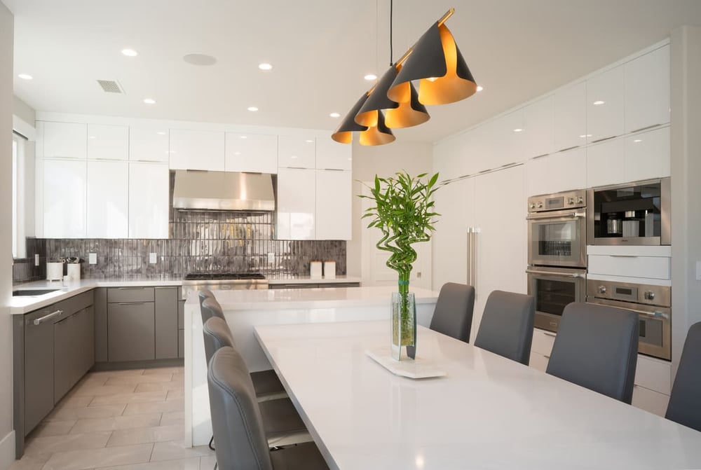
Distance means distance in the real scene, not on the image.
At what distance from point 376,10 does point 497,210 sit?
2.70 m

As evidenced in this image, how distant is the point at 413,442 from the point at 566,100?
3609mm

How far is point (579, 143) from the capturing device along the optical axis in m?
3.76

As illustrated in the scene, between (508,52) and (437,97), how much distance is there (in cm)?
161

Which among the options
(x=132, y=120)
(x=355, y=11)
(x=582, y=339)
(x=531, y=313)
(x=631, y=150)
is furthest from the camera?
(x=132, y=120)

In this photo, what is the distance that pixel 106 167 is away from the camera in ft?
16.2

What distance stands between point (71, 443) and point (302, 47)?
118 inches

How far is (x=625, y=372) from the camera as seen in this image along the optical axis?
170 centimetres

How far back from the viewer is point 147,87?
4.03 m

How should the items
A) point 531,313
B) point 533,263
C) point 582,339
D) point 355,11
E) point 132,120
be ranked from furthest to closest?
point 132,120 > point 533,263 > point 355,11 > point 531,313 > point 582,339

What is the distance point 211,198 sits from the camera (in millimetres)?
5082

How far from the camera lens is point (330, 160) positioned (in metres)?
5.61

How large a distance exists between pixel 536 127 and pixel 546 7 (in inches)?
67.9

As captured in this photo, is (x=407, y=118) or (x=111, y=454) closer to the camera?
(x=407, y=118)

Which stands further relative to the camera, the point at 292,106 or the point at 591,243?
the point at 292,106

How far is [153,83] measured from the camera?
3.92 meters

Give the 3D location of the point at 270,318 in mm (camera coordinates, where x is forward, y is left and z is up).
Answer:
(2900, 491, -514)

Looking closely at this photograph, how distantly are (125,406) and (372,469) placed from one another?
11.0 feet

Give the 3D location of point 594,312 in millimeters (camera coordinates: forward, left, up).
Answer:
(1921, -995, -315)

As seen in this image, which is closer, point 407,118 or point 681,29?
point 407,118

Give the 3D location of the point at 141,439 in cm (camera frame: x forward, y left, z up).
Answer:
(307, 136, -133)

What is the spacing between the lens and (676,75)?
9.78 ft

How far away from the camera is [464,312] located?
272cm
